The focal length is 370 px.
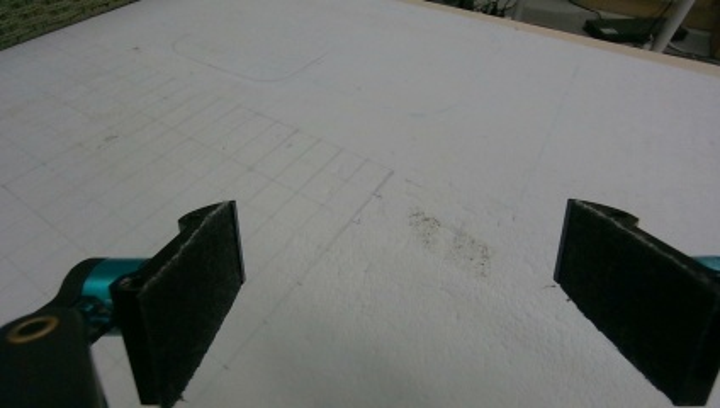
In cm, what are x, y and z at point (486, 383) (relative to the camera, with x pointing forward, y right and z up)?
(14.9, 5.2, -7.3)

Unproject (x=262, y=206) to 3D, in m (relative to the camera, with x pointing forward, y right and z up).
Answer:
(0.214, -0.056, -0.002)

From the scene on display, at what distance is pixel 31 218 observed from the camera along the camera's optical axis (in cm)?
20.8

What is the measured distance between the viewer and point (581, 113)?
279 mm

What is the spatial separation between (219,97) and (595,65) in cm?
32.7

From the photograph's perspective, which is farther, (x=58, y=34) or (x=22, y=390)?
(x=58, y=34)

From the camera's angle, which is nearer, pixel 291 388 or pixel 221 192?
pixel 291 388

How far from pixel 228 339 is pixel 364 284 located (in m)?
0.066

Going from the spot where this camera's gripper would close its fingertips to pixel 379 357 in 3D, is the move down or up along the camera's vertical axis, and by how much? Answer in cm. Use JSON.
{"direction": "down", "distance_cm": 5.9}

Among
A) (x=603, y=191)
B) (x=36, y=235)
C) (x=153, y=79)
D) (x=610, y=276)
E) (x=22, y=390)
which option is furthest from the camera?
(x=153, y=79)

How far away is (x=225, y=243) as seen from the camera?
92 millimetres

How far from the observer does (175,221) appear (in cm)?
20.6

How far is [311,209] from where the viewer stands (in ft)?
0.698

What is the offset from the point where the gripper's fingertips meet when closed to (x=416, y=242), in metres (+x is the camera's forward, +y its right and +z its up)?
(0.085, 0.022, -0.014)

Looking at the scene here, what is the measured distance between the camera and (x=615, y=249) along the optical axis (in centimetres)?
7.6

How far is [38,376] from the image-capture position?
4.9cm

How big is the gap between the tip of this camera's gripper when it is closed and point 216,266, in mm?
50

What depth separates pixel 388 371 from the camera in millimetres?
152

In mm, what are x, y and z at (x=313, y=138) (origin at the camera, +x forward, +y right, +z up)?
(257, -32, 45)

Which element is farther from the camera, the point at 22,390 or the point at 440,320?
the point at 440,320

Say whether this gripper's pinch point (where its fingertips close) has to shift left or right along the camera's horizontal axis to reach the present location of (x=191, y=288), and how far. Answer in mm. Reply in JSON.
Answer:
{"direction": "left", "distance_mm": 43}

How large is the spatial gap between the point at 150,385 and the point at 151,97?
0.945ft

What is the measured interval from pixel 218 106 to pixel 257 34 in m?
0.130

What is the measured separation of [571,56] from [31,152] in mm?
440

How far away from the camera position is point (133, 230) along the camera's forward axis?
0.664 ft

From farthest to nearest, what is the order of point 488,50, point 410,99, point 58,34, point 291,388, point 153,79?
point 58,34
point 488,50
point 153,79
point 410,99
point 291,388
